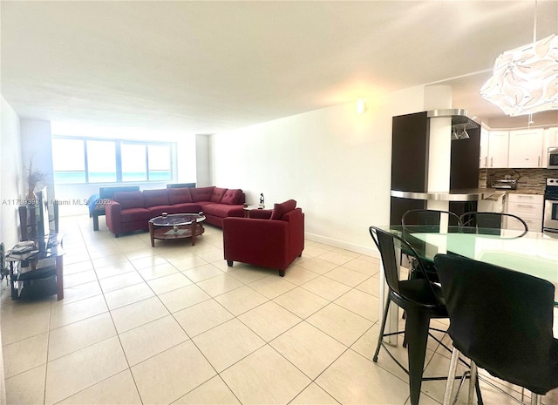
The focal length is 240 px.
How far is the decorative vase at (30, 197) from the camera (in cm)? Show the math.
Opposite edges: (31, 188), (31, 205)
True span ~ 26.8 cm
Span in the image = 205 - 188 = 17 px
Distance from the camera = focal length * true span / span in the image = 240 * 26.8 / 17 = 378.4 cm
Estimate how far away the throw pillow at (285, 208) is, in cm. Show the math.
Opposite edges: (270, 219), (295, 200)
True span ~ 41.7 cm
Span in the image = sqrt((295 - 270)**2 + (219 - 200)**2) = 31 px
Distance from the camera = focal length * true span / span in the image = 240 * 41.7 / 31 = 322.8 cm
